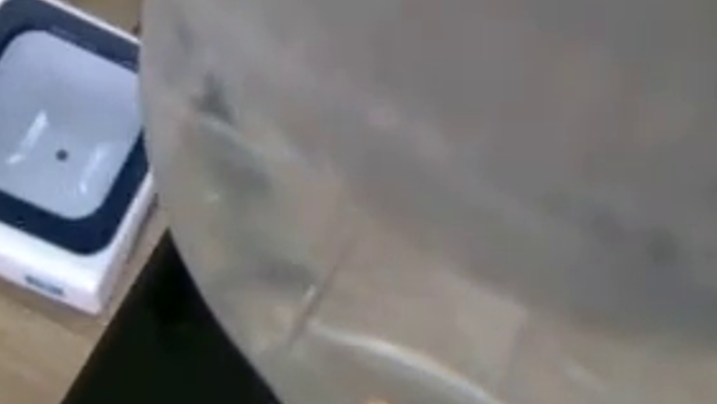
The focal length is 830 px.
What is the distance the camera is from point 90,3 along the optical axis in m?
0.422

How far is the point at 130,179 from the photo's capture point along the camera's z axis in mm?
383

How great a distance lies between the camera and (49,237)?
14.58 inches

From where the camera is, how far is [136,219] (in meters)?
0.387

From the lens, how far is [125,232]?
15.21 inches

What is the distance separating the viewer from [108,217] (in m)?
0.380
